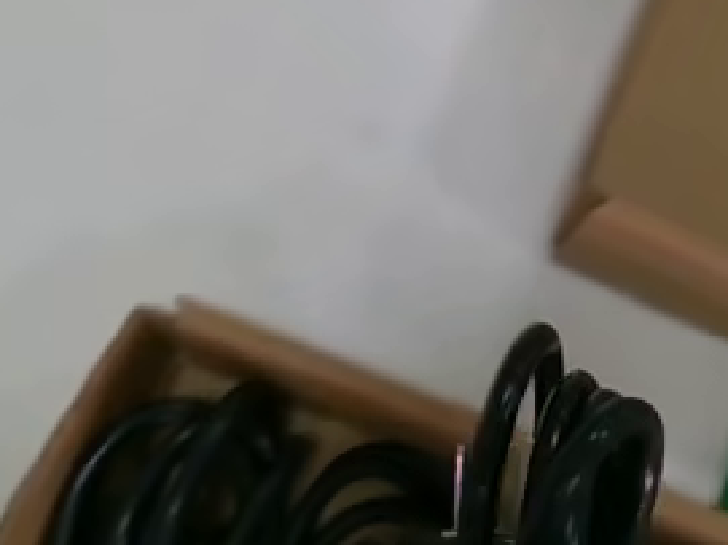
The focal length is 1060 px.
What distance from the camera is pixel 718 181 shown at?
0.337 metres

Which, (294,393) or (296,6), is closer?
(294,393)

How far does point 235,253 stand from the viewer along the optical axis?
0.327 metres

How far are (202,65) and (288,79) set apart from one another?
2.8 cm

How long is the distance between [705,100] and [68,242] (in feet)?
0.687

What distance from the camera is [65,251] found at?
0.325 metres

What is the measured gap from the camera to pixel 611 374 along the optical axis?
0.323 metres

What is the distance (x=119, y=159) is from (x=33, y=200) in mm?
28

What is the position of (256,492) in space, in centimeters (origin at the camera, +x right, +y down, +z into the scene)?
(-2.8, 5.8, 28.5)

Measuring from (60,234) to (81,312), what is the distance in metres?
0.025

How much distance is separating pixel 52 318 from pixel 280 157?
8.3 cm

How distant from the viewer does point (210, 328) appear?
10.25 inches

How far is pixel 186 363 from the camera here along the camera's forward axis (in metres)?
0.304

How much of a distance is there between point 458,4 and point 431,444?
0.509 ft

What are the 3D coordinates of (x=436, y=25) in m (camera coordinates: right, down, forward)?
(0.024, -0.083, 0.349)

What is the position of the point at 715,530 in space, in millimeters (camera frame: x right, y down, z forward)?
(88, 64, 260)

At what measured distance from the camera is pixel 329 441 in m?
0.298

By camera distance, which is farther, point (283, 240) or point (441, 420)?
point (283, 240)

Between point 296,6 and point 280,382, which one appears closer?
point 280,382

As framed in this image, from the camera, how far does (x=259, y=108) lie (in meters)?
0.338

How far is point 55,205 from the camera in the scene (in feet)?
1.076
